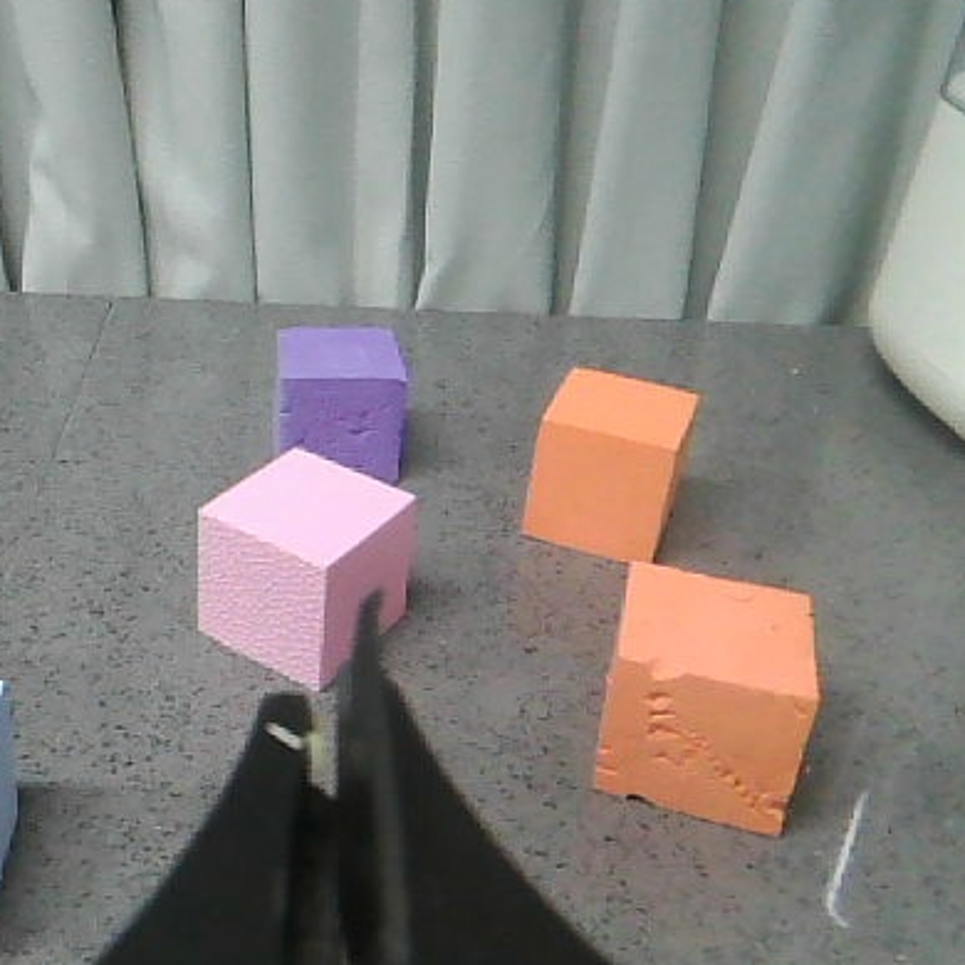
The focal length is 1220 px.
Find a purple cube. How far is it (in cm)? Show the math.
Pixel: (345, 377)
Opposite edges: (278, 401), (407, 405)
Size in the image = √((407 - 278)² + (405 - 401)²) = 129 px
Real size ≈ 6.1 cm
Distance from the camera = focal length × real size / size in the image = 1220 × 6.1 / 129 = 57.7 cm
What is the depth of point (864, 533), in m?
0.578
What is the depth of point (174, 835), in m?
0.401
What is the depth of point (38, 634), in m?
0.486
